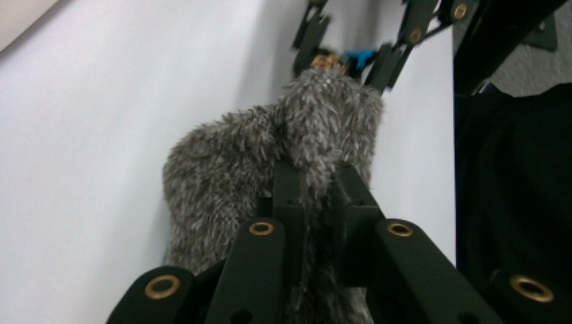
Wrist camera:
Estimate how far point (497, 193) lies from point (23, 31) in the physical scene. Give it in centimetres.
The vector from point (23, 31) to point (497, 193) has a length of 40.2cm.
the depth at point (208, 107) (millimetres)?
Point (208, 107) has a depth from the camera of 203mm.
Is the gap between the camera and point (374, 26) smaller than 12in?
yes
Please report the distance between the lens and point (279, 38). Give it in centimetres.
From where the picture was taken, point (279, 38) is about 22.5cm away.
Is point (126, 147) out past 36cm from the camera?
no
